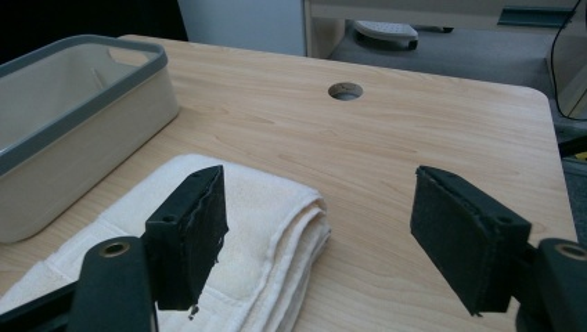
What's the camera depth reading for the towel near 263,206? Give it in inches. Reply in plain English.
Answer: The distance between the lens and the towel near 263,206 is 8.8 inches.
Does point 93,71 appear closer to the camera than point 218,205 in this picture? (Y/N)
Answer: N
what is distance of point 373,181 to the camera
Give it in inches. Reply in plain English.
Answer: Relative to the camera, point 373,181 sits at a depth of 11.9 inches.
